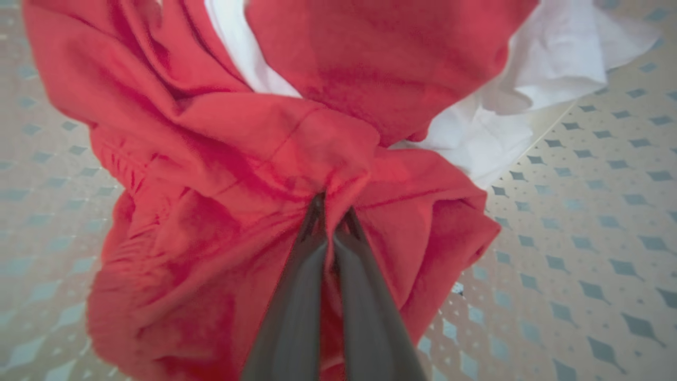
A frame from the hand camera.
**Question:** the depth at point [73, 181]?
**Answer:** 10.5 centimetres

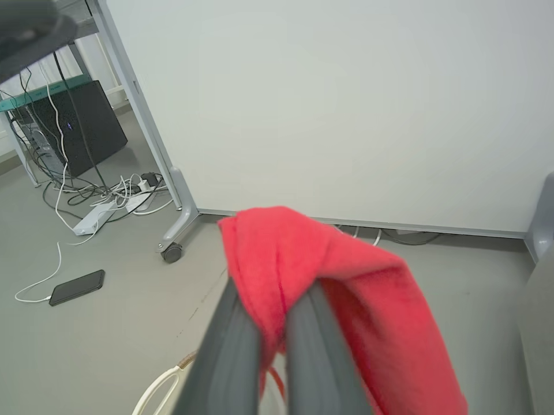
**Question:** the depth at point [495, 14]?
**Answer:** 42.6 centimetres

